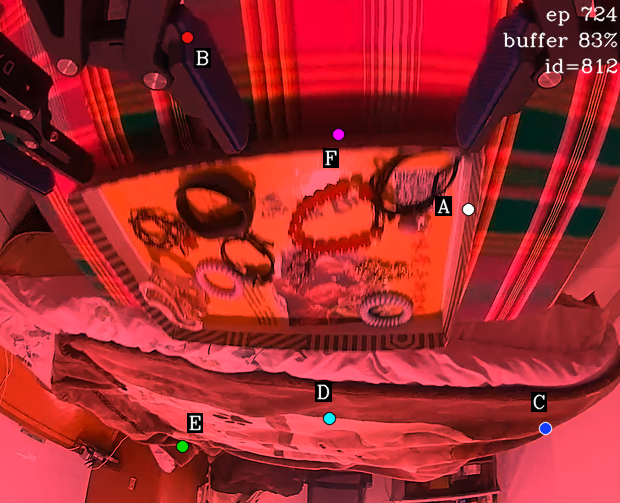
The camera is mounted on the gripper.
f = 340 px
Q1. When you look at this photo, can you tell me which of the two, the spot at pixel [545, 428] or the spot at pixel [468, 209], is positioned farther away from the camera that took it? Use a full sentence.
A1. As for the spot at pixel [545, 428] and the spot at pixel [468, 209], the farther away is the spot at pixel [545, 428].

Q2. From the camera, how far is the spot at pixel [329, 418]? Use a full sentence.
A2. The picture puts the spot at pixel [329, 418] at a depth of 81.1 cm.

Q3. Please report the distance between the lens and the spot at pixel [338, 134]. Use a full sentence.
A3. The range from the camera to the spot at pixel [338, 134] is 19.6 cm.

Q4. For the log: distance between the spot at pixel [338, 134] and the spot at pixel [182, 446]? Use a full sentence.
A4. In the real scene, the spot at pixel [338, 134] and the spot at pixel [182, 446] are separated by 206.4 cm, point to point.

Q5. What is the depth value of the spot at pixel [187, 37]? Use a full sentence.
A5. Along the camera's viewing axis, the spot at pixel [187, 37] is 6.7 cm out.

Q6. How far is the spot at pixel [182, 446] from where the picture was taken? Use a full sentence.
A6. The camera sees the spot at pixel [182, 446] at a depth of 165.0 cm.

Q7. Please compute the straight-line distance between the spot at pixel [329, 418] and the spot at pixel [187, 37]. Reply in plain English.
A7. Straight-line distance, the spot at pixel [329, 418] to the spot at pixel [187, 37]: 89.8 cm.

